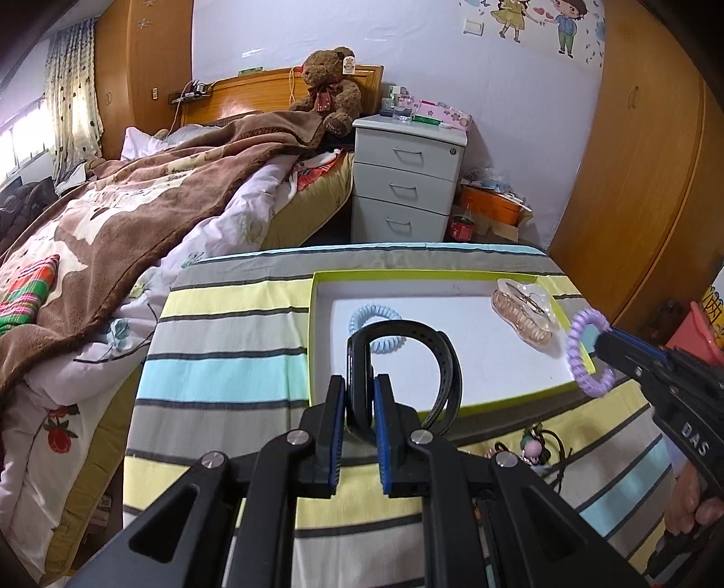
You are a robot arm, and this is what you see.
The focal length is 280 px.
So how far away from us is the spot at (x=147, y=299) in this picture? About 35.6 cm.
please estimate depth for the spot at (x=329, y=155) About 92.6 cm.
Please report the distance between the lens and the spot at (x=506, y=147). It's roughly 103.0 cm from the lens.
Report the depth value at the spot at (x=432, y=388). Roughly 22.2 cm.
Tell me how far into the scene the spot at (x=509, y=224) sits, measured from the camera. I'd say 108.0 cm.
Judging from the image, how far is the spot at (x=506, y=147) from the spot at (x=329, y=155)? ~85.1 cm
